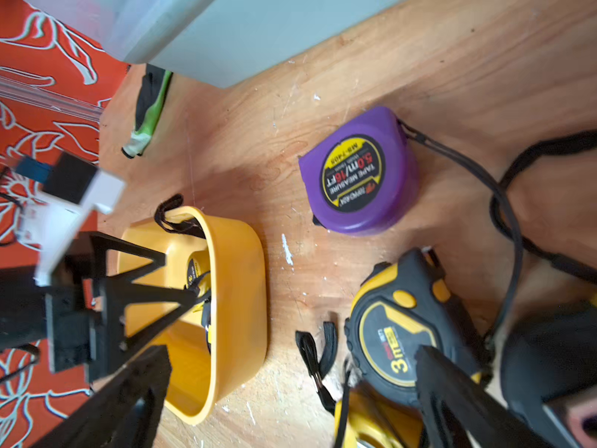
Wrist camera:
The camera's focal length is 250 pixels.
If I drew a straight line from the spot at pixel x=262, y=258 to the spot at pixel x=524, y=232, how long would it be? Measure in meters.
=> 0.186 m
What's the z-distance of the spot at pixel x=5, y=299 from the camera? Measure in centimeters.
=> 18.5 cm
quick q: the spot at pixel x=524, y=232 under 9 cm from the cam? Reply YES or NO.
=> NO
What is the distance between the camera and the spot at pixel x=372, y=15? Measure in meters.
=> 0.173 m
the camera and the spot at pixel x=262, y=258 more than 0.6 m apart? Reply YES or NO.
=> NO
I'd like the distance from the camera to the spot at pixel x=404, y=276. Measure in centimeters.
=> 12.8 cm
